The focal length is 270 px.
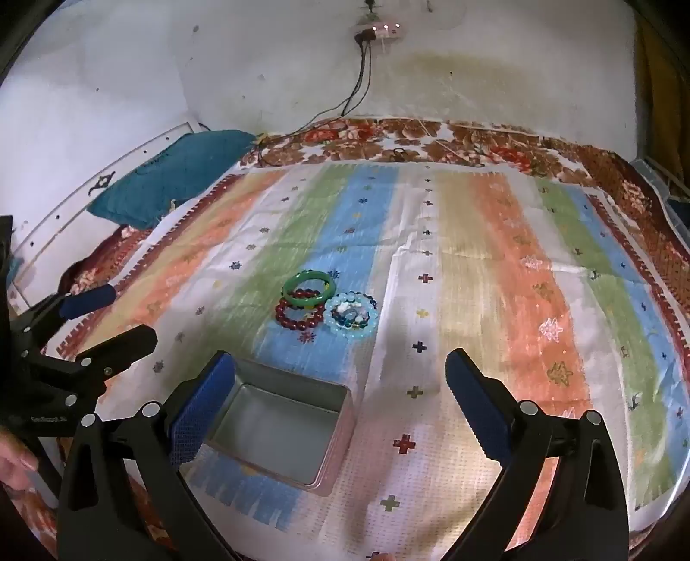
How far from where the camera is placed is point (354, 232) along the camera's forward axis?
48.0cm

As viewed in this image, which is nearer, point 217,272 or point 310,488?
point 310,488

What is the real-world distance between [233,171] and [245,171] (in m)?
0.062

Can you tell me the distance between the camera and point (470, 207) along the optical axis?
0.498 metres

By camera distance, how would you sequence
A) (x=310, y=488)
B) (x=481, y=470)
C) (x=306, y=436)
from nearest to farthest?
(x=310, y=488), (x=481, y=470), (x=306, y=436)

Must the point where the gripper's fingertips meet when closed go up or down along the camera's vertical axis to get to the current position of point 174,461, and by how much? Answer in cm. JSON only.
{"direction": "down", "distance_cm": 1.6}

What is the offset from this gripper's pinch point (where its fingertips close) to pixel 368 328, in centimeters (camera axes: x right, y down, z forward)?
(2.7, 2.0, 19.1)

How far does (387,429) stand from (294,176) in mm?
684

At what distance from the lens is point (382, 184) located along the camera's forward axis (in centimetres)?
60.4

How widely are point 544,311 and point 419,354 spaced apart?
0.655ft

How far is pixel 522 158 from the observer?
0.633 m

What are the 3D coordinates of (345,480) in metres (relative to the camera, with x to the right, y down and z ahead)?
(0.001, 0.178, 0.190)

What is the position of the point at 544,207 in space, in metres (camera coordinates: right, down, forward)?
(0.478, -0.178, 0.482)

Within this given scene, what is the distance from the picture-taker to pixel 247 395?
10.62 inches

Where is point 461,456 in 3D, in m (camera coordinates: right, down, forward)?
(0.109, 0.163, 0.191)

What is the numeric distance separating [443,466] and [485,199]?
1.774 ft

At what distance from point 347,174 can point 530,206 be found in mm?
479

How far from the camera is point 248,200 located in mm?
644

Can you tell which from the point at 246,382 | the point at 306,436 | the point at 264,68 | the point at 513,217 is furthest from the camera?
the point at 264,68

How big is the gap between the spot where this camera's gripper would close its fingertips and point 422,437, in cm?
15.3

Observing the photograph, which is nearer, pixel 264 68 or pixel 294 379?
pixel 294 379

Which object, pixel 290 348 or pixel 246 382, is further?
pixel 290 348

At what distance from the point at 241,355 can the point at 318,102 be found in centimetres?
98.5

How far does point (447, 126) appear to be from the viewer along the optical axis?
2.496ft

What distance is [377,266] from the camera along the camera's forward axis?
401 millimetres

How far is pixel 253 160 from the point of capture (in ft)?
2.914

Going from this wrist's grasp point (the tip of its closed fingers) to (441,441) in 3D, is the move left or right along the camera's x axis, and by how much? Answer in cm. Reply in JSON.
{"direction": "right", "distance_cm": 8.9}
